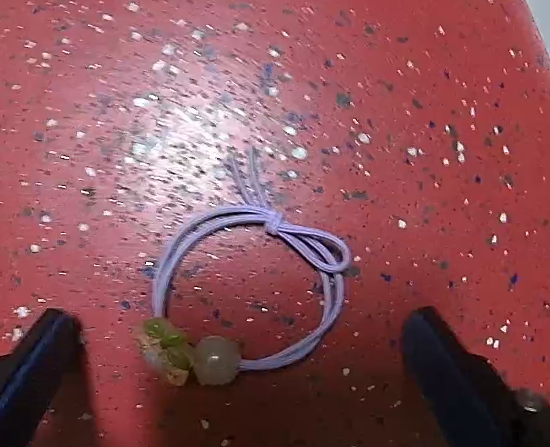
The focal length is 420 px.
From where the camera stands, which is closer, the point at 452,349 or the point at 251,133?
the point at 452,349

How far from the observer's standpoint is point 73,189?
0.116 metres

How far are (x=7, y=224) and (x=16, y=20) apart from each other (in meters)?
0.077

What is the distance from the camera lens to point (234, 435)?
0.368 feet

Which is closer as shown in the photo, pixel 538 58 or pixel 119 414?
pixel 119 414

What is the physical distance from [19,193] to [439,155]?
135 mm

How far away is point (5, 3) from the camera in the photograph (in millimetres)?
121

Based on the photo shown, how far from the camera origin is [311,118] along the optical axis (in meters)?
0.125

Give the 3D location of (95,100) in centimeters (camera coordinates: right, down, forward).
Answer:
(-5.6, -3.8, 11.9)

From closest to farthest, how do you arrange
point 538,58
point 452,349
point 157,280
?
point 452,349 → point 157,280 → point 538,58

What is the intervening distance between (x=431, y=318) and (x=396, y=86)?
7.4 centimetres

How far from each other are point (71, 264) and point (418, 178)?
0.109 meters

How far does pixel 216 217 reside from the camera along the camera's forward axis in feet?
0.390

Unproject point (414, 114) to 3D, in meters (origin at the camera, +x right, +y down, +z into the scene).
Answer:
(0.046, -0.034, 0.128)

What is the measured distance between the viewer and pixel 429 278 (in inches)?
4.81

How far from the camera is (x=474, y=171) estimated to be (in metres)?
0.128

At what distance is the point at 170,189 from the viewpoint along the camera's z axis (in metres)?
0.118

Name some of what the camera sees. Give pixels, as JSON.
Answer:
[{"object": "purple hair tie", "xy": [336, 298]}]
